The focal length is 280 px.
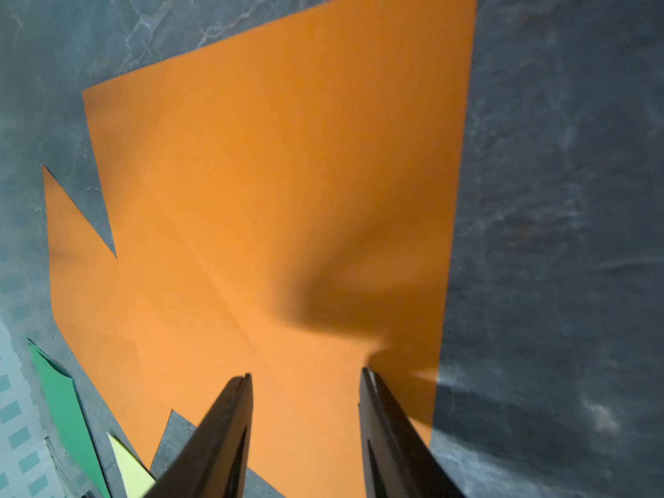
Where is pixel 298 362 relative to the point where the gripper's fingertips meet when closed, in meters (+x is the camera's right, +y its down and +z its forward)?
(-0.004, -0.005, 0.020)

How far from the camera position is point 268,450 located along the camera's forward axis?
14.2 centimetres

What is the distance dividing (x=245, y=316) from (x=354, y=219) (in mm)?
70

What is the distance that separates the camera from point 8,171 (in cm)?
24.0

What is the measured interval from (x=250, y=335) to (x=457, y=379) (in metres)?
0.08

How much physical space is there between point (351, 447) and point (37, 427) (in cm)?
85.4

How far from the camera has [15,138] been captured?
0.686ft

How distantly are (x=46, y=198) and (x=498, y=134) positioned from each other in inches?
12.30

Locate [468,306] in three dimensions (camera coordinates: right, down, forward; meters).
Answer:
(0.036, 0.014, 0.080)

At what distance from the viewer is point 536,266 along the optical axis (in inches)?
2.78

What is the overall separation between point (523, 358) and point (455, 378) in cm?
1.8

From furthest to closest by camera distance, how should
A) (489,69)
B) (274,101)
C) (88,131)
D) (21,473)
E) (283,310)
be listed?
(21,473) > (88,131) > (283,310) > (274,101) > (489,69)

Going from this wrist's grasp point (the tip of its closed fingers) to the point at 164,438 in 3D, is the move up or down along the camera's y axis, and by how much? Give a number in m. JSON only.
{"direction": "down", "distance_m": 0.091}

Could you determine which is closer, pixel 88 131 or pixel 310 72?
pixel 310 72

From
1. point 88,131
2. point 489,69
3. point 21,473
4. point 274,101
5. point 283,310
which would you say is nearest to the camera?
point 489,69

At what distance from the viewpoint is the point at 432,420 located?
9.4cm

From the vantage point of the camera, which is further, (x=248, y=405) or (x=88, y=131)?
(x=88, y=131)

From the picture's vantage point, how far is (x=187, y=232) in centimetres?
12.8

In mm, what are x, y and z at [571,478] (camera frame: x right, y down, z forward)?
(60, 54, 80)

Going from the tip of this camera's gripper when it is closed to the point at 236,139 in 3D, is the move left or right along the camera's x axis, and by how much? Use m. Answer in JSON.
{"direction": "left", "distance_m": 0.026}

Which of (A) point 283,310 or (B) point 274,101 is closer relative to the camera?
(B) point 274,101

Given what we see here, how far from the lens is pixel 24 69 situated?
0.17 metres

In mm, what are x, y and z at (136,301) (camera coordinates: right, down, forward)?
(-130, 33, 173)

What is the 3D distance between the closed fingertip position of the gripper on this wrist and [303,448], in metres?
0.05

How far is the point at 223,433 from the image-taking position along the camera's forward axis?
73 mm

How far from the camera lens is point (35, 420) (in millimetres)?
555

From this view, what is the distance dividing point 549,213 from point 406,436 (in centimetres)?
5.9
